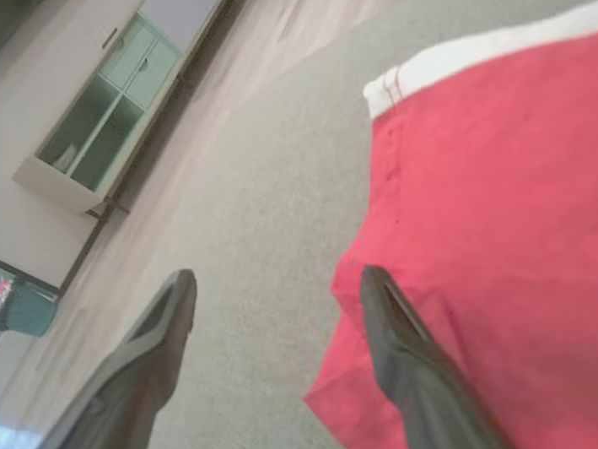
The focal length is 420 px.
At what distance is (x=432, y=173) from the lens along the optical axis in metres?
0.128

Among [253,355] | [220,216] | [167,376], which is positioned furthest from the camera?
[220,216]

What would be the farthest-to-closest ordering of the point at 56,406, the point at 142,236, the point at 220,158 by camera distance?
1. the point at 142,236
2. the point at 56,406
3. the point at 220,158

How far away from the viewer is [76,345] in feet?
5.029

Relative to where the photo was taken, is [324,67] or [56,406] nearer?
[324,67]

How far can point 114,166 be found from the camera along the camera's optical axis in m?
2.041

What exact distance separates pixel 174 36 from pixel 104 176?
891 millimetres

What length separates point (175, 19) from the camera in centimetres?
232.0

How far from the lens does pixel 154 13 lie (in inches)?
88.02

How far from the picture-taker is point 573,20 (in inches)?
4.34

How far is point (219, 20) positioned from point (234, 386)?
327.9 centimetres

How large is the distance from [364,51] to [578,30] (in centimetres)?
23.3

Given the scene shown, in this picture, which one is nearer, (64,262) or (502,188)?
(502,188)

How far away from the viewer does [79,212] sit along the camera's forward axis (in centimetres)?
208.8

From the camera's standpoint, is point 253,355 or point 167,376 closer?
point 167,376

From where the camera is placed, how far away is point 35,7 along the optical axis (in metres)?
2.042

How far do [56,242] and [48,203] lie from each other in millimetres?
201

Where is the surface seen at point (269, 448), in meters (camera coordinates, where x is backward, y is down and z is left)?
(-0.182, 0.102, 0.013)

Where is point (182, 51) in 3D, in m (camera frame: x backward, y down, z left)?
(-2.335, -0.967, 0.651)

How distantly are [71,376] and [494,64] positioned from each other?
1.663m

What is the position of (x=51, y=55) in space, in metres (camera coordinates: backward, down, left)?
(-2.122, -0.885, 1.290)

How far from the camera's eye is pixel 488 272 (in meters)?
0.105

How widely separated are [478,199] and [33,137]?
238.6 cm
